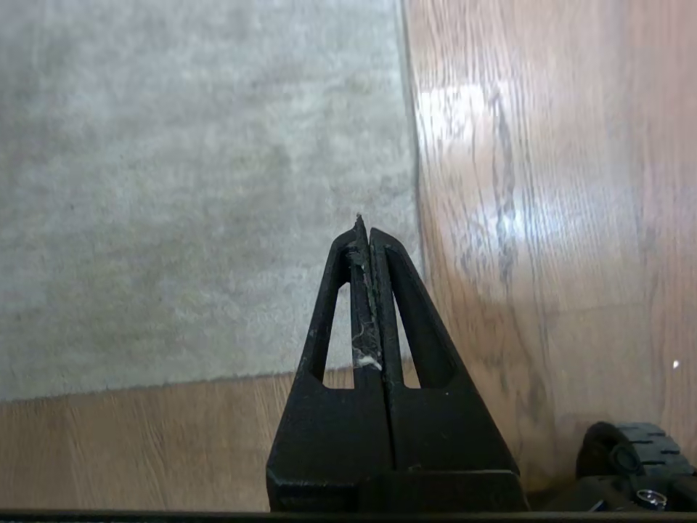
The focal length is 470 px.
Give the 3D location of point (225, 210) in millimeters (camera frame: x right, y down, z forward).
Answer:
(-157, -64, 592)

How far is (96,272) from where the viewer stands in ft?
1.943

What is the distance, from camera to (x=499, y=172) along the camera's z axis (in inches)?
24.04

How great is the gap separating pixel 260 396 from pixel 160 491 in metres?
0.185

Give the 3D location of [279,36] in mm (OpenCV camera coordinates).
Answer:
(-88, -281, 592)

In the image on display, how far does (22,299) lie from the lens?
594 millimetres

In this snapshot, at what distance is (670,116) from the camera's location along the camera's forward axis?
614mm

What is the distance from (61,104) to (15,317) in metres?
0.284

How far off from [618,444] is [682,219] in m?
0.296

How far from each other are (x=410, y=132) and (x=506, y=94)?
0.135m

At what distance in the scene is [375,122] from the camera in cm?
59.0

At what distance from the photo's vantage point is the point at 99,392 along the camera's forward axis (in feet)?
1.967

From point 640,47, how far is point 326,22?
0.396m

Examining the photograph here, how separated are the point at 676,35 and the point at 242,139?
1.835ft

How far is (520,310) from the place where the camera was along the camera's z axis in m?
0.614

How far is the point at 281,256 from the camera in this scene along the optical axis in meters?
0.590

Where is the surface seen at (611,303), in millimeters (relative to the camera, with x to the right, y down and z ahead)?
(334, 54, 616)

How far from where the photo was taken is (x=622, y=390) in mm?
617
